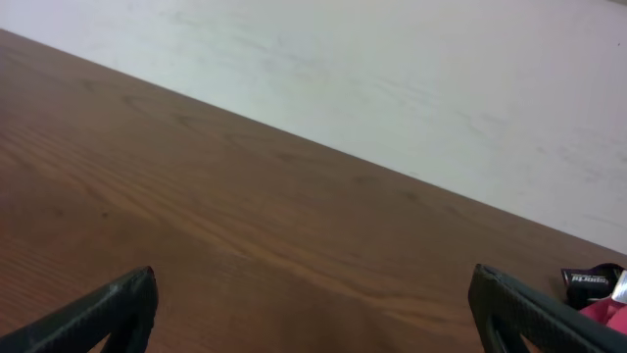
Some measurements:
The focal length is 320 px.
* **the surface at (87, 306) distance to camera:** 2.7 in
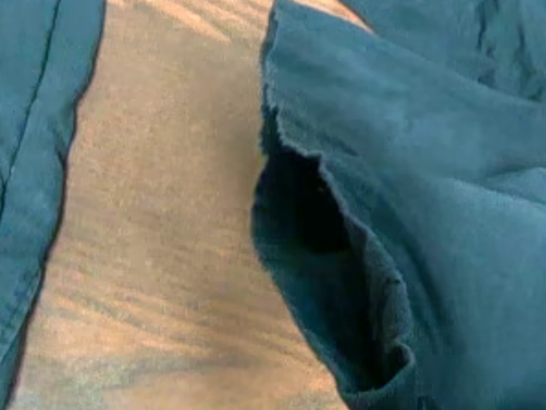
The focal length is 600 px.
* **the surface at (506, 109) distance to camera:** 13.6 in
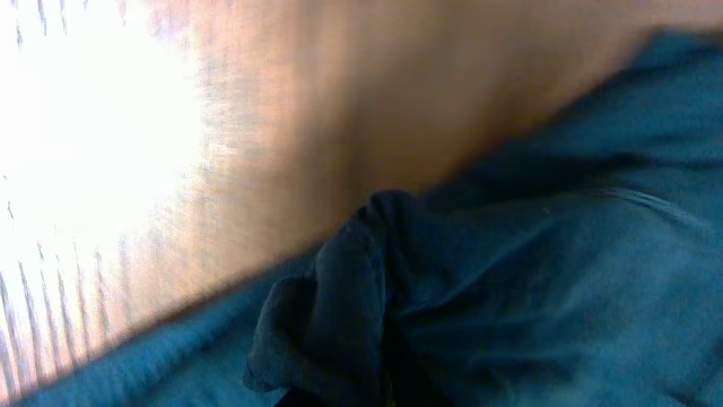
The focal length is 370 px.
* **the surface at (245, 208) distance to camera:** 5.0 in
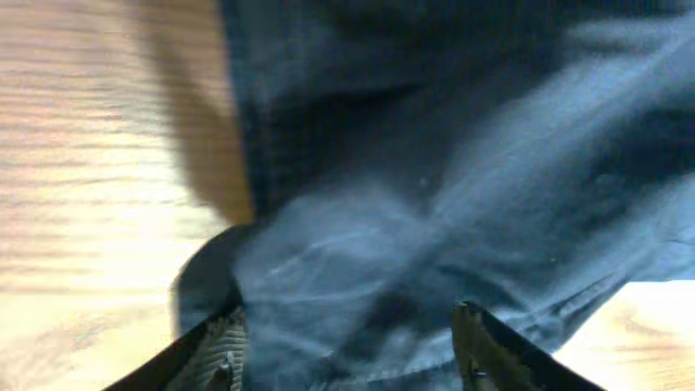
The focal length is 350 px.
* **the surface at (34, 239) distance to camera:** 4.6 in
